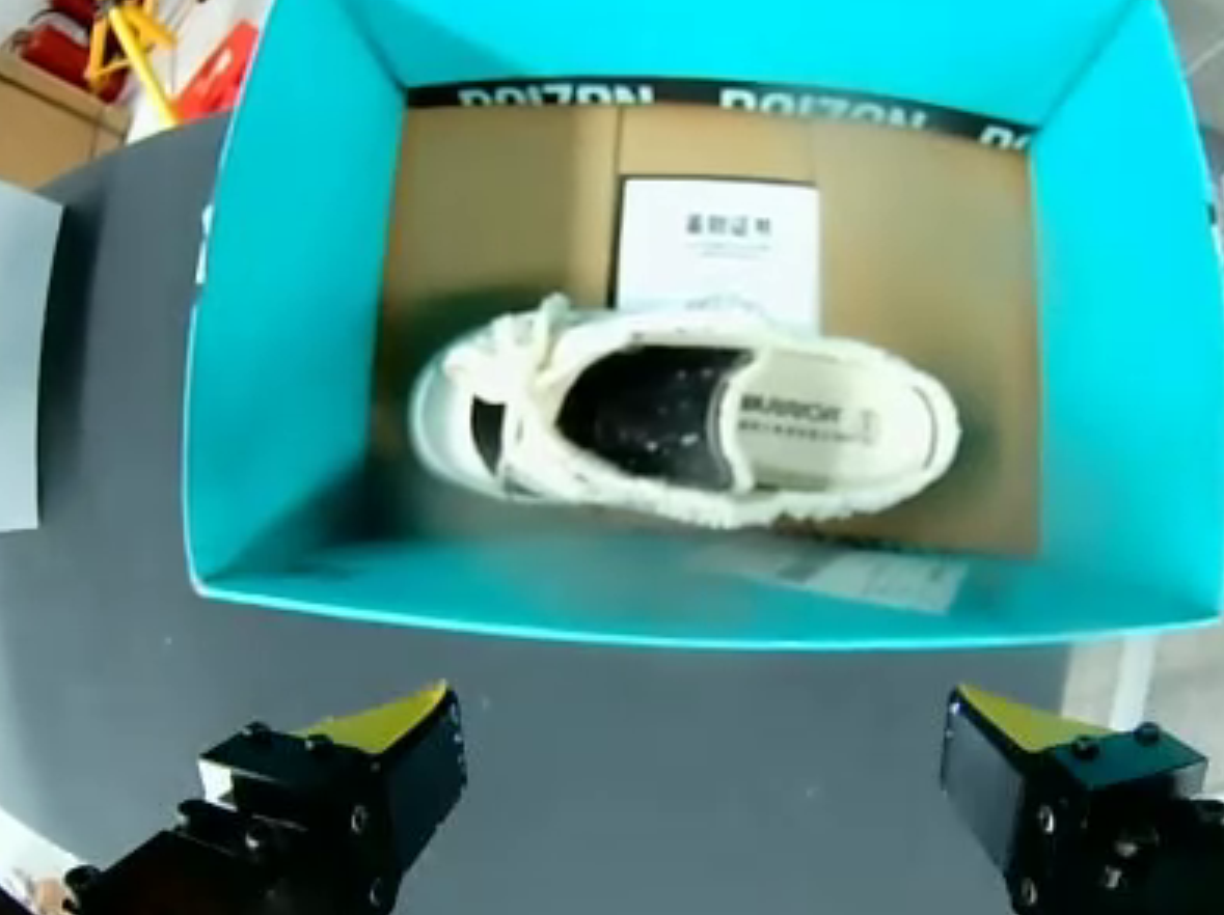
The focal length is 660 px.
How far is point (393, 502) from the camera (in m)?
0.340
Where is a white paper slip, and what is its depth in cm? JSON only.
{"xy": [696, 238], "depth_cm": 34.6}
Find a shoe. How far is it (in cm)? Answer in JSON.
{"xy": [702, 415], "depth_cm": 25.7}
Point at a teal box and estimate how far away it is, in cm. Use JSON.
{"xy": [294, 524], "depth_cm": 26.4}
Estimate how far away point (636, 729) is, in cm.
35.1
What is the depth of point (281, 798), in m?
0.062
